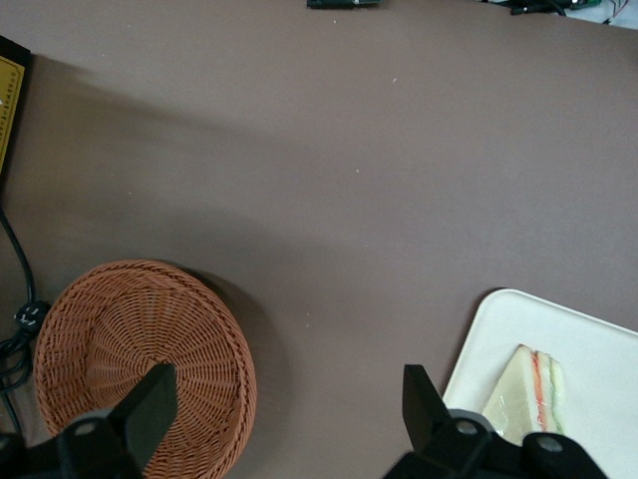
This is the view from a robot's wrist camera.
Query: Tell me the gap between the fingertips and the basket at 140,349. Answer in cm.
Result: 41.8 centimetres
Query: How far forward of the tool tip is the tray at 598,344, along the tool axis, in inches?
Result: 9.6 inches
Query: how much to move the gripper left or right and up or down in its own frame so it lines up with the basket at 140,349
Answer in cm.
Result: left by 22.4 centimetres, then down by 14.1 centimetres
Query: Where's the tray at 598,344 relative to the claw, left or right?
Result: right
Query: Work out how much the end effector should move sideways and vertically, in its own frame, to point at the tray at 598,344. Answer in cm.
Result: right by 31.8 centimetres, then down by 10.0 centimetres
